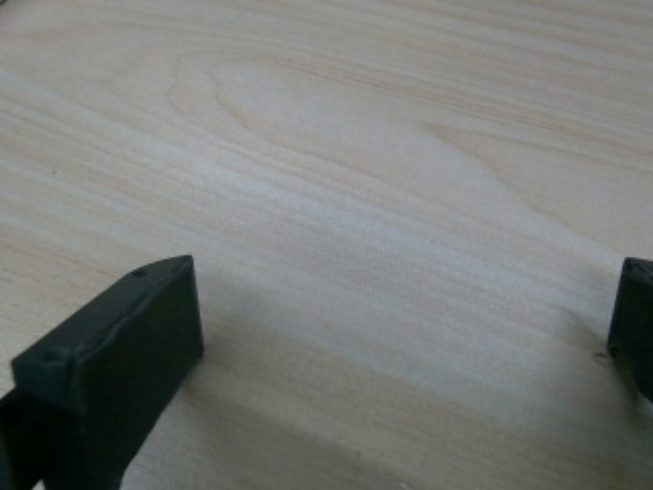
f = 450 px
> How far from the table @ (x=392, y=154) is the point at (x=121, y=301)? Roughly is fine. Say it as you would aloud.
Eight centimetres.
